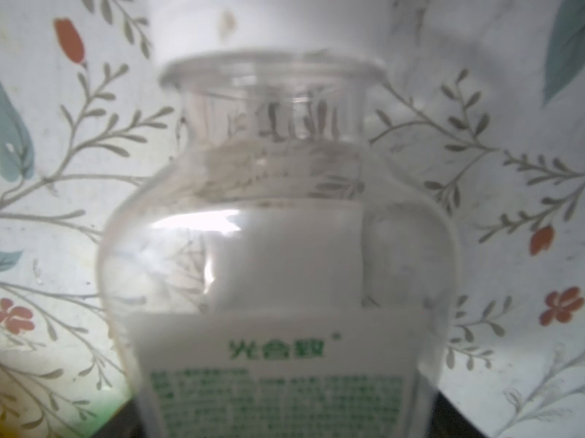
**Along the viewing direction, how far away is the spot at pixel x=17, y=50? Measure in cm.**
Around 6.6 cm.

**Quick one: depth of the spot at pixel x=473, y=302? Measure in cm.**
Roughly 9.5 cm from the viewpoint.

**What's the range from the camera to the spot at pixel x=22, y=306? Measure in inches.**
Somewhere near 3.7 in.

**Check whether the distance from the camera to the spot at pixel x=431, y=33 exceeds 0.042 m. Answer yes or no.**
Yes.

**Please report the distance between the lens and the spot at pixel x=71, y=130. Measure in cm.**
The spot at pixel x=71, y=130 sits about 7.3 cm away.

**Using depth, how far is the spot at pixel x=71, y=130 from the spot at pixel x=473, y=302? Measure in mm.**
My estimate is 148 mm.

